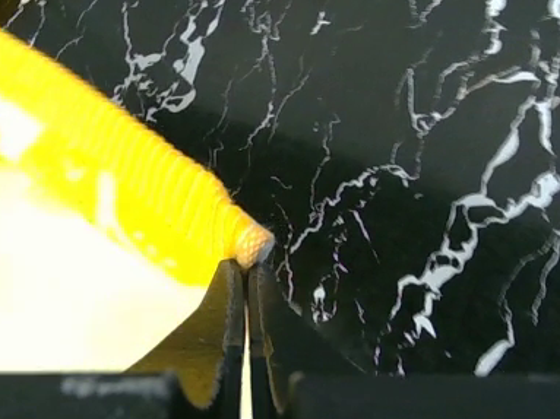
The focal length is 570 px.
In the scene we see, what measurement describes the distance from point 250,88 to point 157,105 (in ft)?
0.201

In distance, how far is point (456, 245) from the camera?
310 mm

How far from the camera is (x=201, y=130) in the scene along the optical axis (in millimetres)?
351

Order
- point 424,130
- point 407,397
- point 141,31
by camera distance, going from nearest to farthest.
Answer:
point 407,397 → point 424,130 → point 141,31

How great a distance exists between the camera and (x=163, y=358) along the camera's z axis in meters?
0.086

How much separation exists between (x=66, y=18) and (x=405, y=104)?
9.35 inches

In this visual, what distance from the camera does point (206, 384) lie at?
0.074m

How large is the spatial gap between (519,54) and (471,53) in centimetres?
2.6

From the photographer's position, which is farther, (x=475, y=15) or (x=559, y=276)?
(x=475, y=15)

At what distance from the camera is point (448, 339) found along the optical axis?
0.302 metres

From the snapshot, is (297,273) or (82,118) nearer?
(82,118)

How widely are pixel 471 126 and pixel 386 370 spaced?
0.141 metres

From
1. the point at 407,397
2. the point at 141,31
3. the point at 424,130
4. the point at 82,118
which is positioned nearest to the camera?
the point at 407,397

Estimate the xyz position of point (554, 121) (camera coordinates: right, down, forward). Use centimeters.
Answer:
(14.8, -4.7, 31.3)

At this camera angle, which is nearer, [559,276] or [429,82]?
[559,276]

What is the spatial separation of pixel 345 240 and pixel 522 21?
15.9 cm

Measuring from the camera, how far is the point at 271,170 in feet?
1.107

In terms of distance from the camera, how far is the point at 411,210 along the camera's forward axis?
1.043 ft

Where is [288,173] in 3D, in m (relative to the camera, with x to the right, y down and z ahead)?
(0.005, -0.021, 0.335)

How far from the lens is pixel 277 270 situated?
32.5 centimetres

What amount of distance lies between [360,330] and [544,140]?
0.142 metres

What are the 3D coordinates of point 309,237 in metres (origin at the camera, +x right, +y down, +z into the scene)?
(0.016, 0.016, 0.326)

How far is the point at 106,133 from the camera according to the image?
16.6 centimetres
